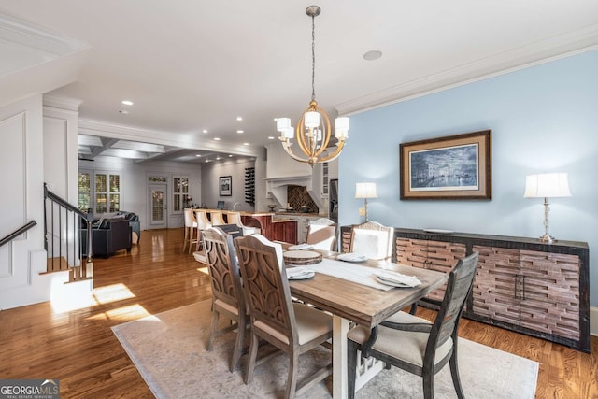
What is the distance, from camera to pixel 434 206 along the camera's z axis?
3520mm

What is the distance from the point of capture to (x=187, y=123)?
5590mm

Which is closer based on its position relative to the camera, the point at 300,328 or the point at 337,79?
the point at 300,328

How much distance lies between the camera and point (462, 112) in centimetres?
327

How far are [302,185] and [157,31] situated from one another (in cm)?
511

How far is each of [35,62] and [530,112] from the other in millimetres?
4739

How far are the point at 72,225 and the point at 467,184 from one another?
5.83 metres

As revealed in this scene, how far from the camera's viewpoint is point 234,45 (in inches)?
106

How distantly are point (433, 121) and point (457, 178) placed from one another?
0.78m

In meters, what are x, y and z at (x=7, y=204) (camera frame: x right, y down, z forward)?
(-3.44, 0.06, 3.33)

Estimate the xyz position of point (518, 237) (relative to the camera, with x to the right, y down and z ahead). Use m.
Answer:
(2.20, 0.39, 2.84)

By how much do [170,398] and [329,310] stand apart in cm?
121

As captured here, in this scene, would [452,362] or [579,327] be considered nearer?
[452,362]

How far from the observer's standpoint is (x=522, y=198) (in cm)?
288

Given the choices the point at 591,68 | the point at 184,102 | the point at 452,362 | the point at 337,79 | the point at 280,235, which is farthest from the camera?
the point at 280,235

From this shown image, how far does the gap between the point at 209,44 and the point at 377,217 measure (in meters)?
2.98

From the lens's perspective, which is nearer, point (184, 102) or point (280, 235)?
point (184, 102)

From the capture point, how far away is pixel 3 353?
7.45 feet

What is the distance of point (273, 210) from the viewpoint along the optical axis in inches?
327

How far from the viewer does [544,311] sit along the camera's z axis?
247 cm

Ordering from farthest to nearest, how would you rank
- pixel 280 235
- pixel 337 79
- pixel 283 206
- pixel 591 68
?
pixel 283 206 > pixel 280 235 > pixel 337 79 > pixel 591 68

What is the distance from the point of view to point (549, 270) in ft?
8.05

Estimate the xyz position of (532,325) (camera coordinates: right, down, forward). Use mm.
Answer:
(2086, 1129, 2523)
